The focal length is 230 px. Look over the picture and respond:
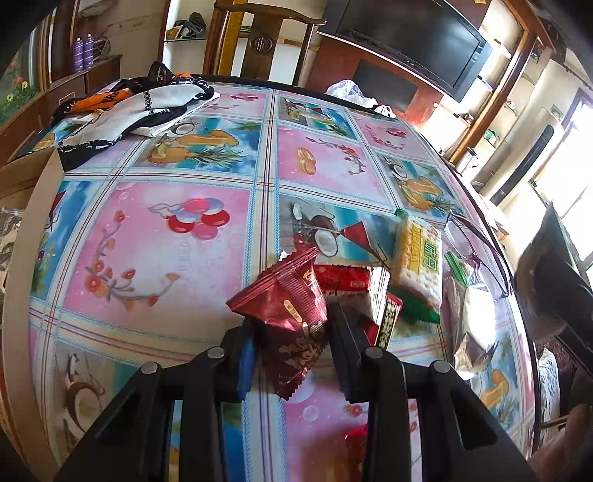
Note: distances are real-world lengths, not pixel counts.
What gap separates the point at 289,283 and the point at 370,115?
1.564 ft

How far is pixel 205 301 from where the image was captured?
0.411 ft

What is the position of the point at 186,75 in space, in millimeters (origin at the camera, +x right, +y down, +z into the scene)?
(-160, -257, 235)

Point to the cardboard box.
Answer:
(35,193)

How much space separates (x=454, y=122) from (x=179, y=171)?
2.244 m

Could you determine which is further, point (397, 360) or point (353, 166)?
point (353, 166)

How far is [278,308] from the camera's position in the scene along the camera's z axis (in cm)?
9.4

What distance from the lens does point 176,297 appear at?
12.1cm

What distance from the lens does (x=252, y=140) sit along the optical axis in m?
0.236

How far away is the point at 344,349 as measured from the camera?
0.268ft

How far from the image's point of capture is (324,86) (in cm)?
117.3

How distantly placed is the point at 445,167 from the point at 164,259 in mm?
456

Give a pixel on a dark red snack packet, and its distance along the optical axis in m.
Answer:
(292, 315), 0.094 m

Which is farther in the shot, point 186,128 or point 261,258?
point 186,128

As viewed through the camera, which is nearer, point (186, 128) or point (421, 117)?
point (186, 128)

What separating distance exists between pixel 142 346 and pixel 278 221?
5.12 inches

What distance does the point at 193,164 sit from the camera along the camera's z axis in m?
0.190

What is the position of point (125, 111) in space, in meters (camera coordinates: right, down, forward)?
(-0.198, -0.162, 0.173)

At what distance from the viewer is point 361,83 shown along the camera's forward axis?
1171mm
